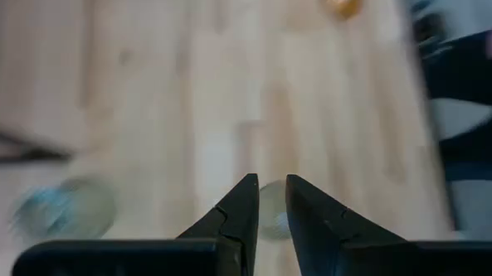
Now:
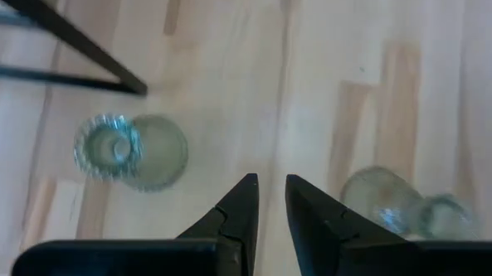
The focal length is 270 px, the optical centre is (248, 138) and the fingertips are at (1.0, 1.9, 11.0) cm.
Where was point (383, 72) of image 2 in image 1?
[266, 110]
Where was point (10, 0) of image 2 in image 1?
out of view
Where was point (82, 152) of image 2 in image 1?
[18, 224]
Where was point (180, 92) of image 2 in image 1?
[102, 153]
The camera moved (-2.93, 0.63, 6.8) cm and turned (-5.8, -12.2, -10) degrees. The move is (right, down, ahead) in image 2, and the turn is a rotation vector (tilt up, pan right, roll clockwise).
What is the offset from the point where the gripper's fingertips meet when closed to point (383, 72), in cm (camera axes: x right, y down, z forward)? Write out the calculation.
Same point in image 1: (266, 110)
Lens distortion: small
With the camera's turn undone = (266, 110) rotated by (5.8, 12.2, 10) degrees = (333, 89)
Shift in x = 333 - 383 = -50 px
Pixels from centre = 333 - 248 = 85 px
Depth = (focal length × move right - pixels from centre × move ahead) / shift = (270 × (-2.93) - 85 × 6.8) / (-50) = (-791.1 - 578) / (-50) = -1369.1 / (-50) = 27.4 cm
Right of the camera = (x - centre x) × depth / focal length = (383 - 248) × 27.4 / 270 = 13.7 cm
Down from the camera = (y - centre y) × depth / focal length = (72 - 138) × 27.4 / 270 = -6.7 cm
Offset = (right, down, depth) - fingertips = (13.7, -6.7, 27.4) - (1.0, 1.9, 11.0) = (12.7, -8.6, 16.4) cm
Is that point where the fingertips would close? no
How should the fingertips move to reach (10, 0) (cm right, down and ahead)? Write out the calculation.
Same point in image 1: out of view, so can't triangulate
Depth by eye ≈ 9.9 cm
Right of the camera = (x - centre x) × depth / focal length = (10 - 248) × 9.9 / 270 = -8.7 cm
Down from the camera = (y - centre y) × depth / focal length = (0 - 138) × 9.9 / 270 = -5.1 cm
Offset = (right, down, depth) - fingertips = (-8.7, -5.1, 9.9) - (1.0, 1.9, 11.0) = (-9.7, -7.0, -1.1) cm
Is that point where the fingertips would close? no
